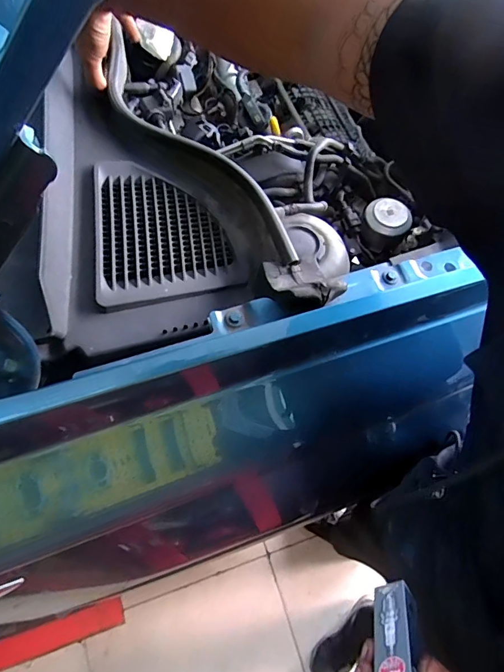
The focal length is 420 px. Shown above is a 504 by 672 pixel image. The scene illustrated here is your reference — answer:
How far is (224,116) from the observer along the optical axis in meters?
0.876

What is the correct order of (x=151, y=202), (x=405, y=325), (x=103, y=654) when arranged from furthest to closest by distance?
(x=103, y=654), (x=151, y=202), (x=405, y=325)

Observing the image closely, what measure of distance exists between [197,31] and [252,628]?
148.2 centimetres

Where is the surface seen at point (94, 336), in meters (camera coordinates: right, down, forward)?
(-0.156, 0.000, 0.417)

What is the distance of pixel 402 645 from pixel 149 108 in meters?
0.879

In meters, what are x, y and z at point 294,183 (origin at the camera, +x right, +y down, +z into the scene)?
(0.079, -0.281, 0.767)

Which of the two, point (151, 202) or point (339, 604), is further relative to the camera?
point (339, 604)

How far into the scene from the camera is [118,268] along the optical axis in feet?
1.461

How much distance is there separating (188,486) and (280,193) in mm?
525

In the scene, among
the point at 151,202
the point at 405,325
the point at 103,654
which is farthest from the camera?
the point at 103,654

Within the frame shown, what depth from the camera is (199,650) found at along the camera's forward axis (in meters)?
1.270

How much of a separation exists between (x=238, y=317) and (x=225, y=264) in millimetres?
99

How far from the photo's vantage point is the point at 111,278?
439 millimetres

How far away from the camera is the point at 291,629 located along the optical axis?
1.274 metres

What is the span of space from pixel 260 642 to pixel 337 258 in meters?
1.237

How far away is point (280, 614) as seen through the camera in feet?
4.217

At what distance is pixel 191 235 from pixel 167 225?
0.030 metres

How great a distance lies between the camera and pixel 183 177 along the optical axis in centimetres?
51.3

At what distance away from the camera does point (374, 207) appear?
2.488ft

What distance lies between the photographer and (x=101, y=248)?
44.9cm

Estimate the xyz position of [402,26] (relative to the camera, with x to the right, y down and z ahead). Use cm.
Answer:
(9.8, -20.1, 27.2)

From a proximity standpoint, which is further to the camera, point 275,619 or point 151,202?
point 275,619

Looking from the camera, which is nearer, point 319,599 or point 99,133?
point 99,133
